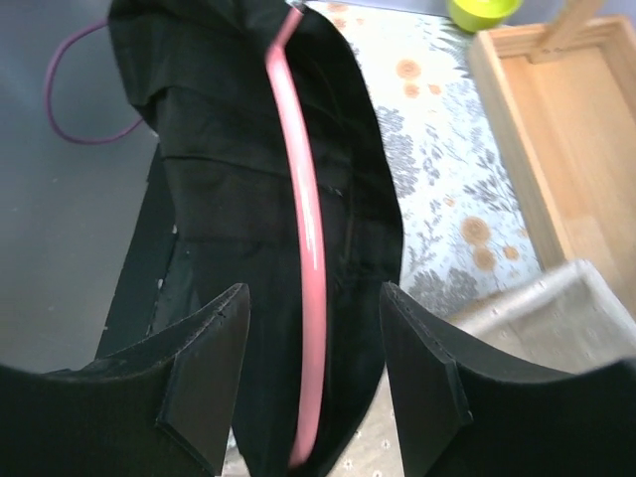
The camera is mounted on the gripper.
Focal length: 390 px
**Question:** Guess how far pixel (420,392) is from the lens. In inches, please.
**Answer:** 3.6 inches

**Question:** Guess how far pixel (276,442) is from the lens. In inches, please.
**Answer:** 7.8 inches

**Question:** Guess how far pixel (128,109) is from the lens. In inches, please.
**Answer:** 22.9 inches

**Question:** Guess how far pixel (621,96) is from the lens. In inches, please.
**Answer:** 23.5 inches

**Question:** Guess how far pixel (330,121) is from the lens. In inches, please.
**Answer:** 9.1 inches

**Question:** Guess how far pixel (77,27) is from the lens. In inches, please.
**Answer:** 24.8 inches

